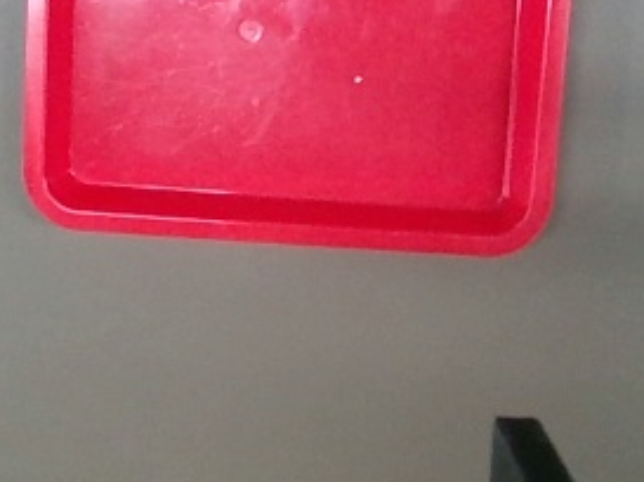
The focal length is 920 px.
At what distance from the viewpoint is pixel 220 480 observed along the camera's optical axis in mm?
657

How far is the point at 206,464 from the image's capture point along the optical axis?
0.65 meters

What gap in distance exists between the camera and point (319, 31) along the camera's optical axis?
0.58 m

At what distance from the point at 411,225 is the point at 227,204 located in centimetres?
11.9

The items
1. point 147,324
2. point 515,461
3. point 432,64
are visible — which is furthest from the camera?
point 147,324

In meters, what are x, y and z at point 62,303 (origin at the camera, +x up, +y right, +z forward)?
(-0.042, -0.176, 0.622)

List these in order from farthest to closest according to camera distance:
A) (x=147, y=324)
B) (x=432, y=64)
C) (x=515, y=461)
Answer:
(x=147, y=324) > (x=432, y=64) > (x=515, y=461)

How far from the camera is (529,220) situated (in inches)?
22.96

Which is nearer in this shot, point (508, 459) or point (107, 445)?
point (508, 459)

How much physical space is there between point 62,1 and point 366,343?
30.2 cm

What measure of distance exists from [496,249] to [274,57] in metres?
0.19

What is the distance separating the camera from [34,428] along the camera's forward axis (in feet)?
2.11

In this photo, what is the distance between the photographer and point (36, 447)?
648 millimetres

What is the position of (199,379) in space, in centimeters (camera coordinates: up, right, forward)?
(-9.3, -8.4, 63.8)

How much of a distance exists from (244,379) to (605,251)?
257 millimetres

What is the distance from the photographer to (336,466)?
65.6 centimetres

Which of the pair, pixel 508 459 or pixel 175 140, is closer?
pixel 508 459

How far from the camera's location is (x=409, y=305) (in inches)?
24.72

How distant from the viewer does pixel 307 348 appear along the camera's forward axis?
634 mm

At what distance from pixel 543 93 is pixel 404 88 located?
87mm

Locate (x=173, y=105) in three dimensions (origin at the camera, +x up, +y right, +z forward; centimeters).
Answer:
(8.9, -9.7, 58.8)

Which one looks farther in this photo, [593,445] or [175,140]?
[593,445]

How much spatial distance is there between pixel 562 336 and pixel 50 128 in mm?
366
